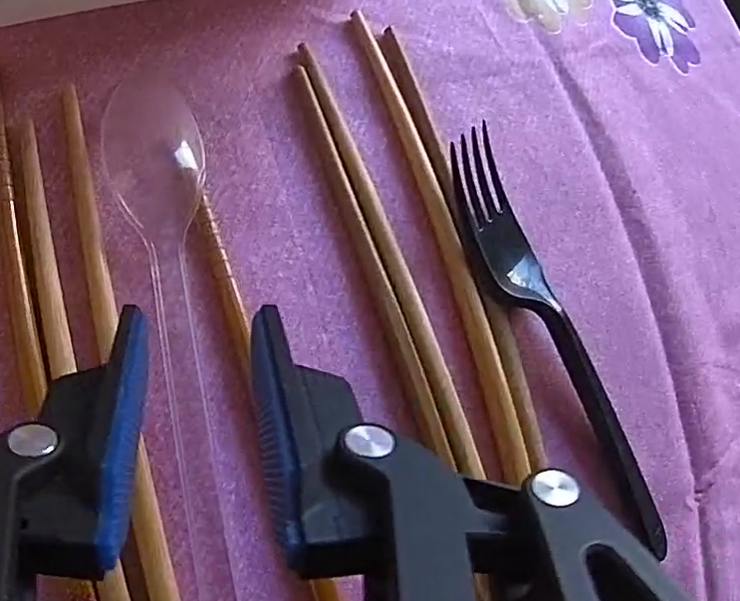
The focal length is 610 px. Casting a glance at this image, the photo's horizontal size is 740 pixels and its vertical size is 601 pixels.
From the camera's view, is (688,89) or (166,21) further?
(688,89)

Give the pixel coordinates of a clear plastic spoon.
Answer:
(158,161)

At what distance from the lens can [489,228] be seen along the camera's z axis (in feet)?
0.59

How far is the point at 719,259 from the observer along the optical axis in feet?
0.76

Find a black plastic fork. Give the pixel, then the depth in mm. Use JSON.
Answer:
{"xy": [520, 280], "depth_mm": 180}

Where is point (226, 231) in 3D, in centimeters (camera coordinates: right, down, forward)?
(-3.8, -1.8, 15.9)

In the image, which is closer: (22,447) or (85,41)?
(22,447)

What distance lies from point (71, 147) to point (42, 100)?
0.72 inches

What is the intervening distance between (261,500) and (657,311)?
152mm

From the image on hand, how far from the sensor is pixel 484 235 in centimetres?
17.7

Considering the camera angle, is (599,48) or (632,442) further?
(599,48)

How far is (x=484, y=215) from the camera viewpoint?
180mm

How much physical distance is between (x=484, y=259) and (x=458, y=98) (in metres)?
0.06

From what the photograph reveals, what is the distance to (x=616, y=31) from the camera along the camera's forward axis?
233mm

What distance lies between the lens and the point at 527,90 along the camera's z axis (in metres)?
0.21

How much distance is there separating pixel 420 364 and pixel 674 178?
14.2 centimetres

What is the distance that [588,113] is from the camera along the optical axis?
215mm

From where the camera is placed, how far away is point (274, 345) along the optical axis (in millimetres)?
109

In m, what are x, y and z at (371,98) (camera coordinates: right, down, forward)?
(0.002, -0.061, 0.182)
